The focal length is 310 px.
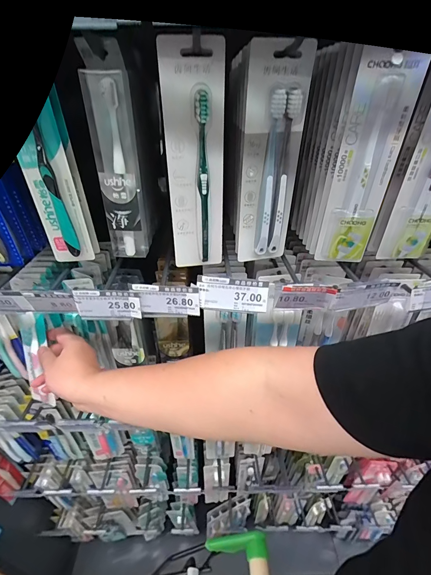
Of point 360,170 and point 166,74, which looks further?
point 360,170

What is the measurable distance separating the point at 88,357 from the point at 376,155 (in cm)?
44.7

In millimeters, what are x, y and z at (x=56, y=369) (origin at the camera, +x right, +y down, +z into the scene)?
(-214, 109, 411)

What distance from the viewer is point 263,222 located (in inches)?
15.33

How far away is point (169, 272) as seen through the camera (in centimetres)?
48.5

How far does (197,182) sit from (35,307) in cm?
25.2

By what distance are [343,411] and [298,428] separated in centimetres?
5.3

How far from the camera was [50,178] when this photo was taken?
334 mm

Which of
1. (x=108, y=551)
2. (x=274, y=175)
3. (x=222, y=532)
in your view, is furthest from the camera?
(x=108, y=551)

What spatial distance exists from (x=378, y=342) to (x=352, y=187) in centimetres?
18.0

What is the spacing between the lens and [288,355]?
1.020ft

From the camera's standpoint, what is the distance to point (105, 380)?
0.38 m

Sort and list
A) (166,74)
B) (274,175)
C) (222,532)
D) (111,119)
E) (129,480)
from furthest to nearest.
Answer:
(222,532)
(129,480)
(274,175)
(111,119)
(166,74)

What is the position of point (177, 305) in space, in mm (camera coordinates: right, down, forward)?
(-46, 22, 376)

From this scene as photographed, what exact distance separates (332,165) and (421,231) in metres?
0.14

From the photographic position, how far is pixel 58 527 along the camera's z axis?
864 millimetres

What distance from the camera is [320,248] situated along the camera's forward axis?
403 millimetres

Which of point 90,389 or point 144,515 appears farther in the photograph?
point 144,515

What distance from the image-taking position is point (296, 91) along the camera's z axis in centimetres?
31.5

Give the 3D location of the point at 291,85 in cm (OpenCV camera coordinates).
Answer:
(7.8, -20.8, 31.6)

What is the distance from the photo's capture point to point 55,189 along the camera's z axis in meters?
0.34

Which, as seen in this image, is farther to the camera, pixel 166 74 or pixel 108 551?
pixel 108 551

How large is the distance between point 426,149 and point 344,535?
121.6 centimetres
